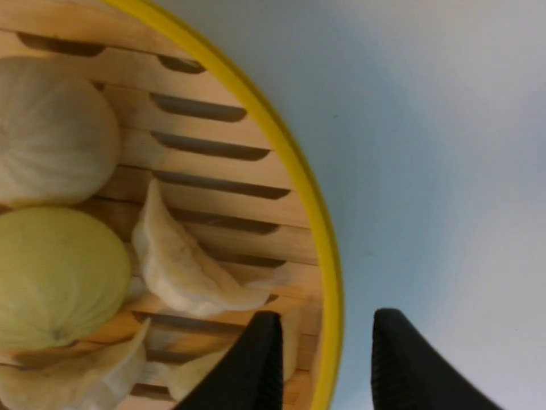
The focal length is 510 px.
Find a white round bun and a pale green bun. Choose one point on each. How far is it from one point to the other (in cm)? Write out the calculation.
White round bun: at (27, 131), depth ≈ 15.8 cm
Pale green bun: at (35, 277), depth ≈ 16.1 cm
Difference in the image plane ≈ 4.5 cm
Depth difference = 16.1 - 15.8 = 0.3 cm
Total distance = √(difference in the image plane² + depth difference²) = √(4.5² + 0.3²) = 4.5 cm
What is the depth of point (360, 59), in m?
0.213
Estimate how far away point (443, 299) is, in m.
0.228
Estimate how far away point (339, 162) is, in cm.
21.6
